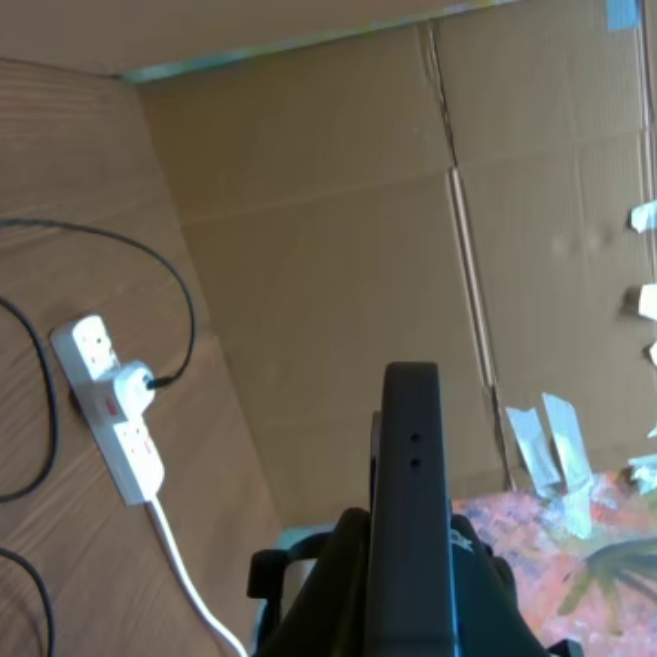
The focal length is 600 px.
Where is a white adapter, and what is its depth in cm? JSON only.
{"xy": [112, 391], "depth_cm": 57.7}
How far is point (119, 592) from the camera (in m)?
0.594
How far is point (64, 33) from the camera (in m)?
0.555
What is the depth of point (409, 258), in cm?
96.0
